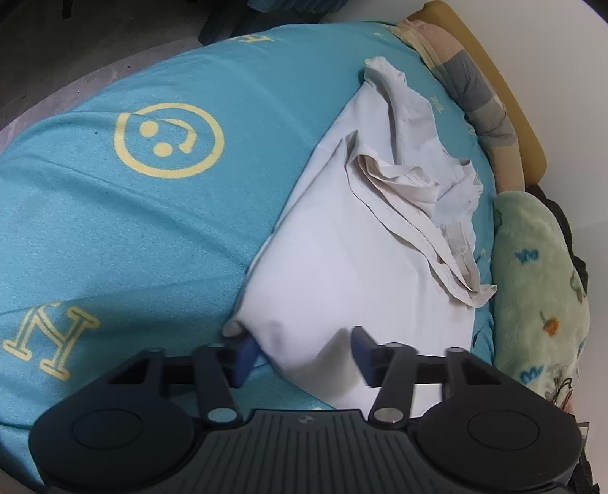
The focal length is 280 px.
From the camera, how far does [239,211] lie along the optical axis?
17.9cm

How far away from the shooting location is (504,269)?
475 mm

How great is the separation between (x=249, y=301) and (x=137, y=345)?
68 millimetres

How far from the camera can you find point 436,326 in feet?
0.828

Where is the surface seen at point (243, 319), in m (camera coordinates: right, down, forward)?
(-0.035, 0.030, 0.150)

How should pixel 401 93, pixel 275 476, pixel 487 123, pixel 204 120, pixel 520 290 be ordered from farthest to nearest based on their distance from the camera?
pixel 487 123, pixel 520 290, pixel 401 93, pixel 204 120, pixel 275 476

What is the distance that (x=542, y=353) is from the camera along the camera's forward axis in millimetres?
365

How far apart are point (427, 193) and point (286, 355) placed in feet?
0.666

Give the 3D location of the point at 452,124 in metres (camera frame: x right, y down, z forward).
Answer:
(0.330, -0.320, 0.525)

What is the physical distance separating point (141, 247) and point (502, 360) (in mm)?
571

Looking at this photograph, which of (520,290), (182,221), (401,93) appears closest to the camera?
(182,221)

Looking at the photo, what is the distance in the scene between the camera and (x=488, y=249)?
50.9 cm

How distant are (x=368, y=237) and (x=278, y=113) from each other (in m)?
0.133

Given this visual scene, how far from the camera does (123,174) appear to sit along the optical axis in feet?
0.447

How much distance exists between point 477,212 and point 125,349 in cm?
58.6

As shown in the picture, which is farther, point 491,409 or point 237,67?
point 237,67

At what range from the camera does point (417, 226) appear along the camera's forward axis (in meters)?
0.256

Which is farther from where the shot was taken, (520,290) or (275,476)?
(520,290)

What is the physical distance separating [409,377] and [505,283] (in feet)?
1.732

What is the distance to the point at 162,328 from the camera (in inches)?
5.35

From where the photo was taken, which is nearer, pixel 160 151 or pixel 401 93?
pixel 160 151

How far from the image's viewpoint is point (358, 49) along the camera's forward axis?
357 millimetres

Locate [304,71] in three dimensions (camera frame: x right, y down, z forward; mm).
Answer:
(-4, -216, 262)
